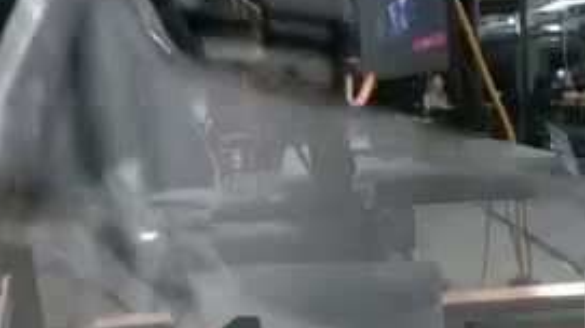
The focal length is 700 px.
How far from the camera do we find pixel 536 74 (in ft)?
15.694

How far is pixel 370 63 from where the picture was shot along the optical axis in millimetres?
1383

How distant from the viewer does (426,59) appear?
1.134 m

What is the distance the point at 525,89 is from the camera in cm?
481.2

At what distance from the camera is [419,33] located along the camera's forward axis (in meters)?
1.147
